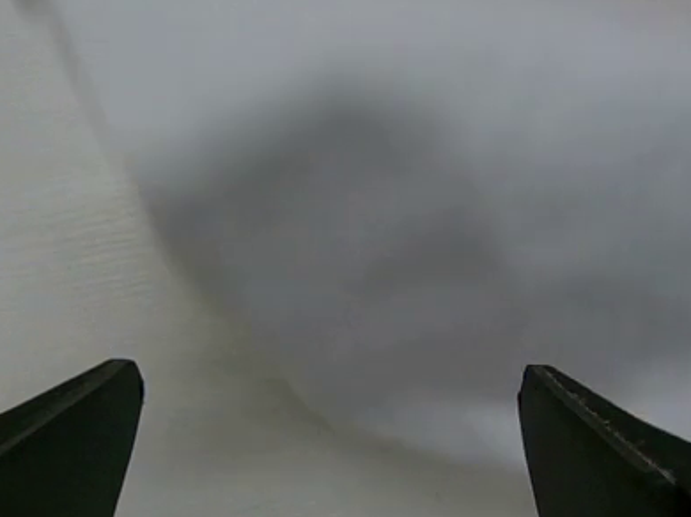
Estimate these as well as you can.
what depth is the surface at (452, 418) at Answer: 37.3 centimetres.
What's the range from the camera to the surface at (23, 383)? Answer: 35.6 centimetres.
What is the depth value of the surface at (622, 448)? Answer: 9.3 centimetres.
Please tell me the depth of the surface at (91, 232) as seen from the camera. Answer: 37.6 centimetres.
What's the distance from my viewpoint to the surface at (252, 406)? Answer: 37.4 centimetres.
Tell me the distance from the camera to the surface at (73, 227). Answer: 37.5 centimetres.
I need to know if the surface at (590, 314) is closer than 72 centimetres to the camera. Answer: Yes.
